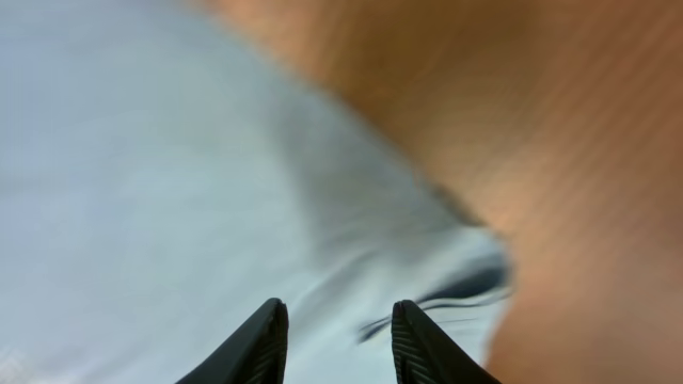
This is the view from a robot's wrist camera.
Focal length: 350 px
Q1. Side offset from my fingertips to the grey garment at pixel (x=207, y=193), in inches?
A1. 2.4 inches left

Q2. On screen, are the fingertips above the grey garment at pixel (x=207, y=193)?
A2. No

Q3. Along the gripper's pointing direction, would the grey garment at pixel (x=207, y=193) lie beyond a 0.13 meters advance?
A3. No

